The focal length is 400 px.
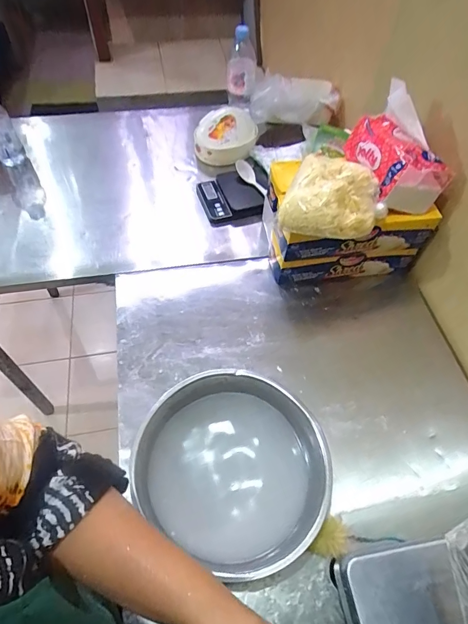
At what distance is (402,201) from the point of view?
66.8 cm

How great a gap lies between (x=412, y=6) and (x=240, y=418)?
907 mm

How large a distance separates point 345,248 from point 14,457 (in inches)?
23.99

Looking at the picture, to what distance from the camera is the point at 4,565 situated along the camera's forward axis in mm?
236

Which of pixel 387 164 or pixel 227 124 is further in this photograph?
pixel 227 124

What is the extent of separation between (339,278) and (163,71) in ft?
4.953

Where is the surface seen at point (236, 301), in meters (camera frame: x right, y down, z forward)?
(0.004, -0.020, 0.765)

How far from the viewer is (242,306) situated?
76.0cm

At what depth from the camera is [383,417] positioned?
649 mm

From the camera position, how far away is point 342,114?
1.122m

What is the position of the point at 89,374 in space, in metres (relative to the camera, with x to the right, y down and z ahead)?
(-0.525, 0.228, 1.436)

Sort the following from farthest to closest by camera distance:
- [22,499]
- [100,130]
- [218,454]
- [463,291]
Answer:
[100,130] → [463,291] → [218,454] → [22,499]

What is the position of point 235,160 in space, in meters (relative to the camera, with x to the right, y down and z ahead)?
(0.005, -0.381, 0.997)

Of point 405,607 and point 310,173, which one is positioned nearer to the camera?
point 405,607

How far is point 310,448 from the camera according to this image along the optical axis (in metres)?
0.584

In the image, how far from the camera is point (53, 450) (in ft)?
1.138

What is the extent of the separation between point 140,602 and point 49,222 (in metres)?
0.786

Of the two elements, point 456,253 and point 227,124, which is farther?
point 227,124

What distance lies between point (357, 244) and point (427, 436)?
346mm

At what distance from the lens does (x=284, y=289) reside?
2.642 ft

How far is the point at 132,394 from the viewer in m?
0.652

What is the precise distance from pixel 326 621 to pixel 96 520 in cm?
36.9

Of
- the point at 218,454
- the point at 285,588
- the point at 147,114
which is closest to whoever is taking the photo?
the point at 285,588
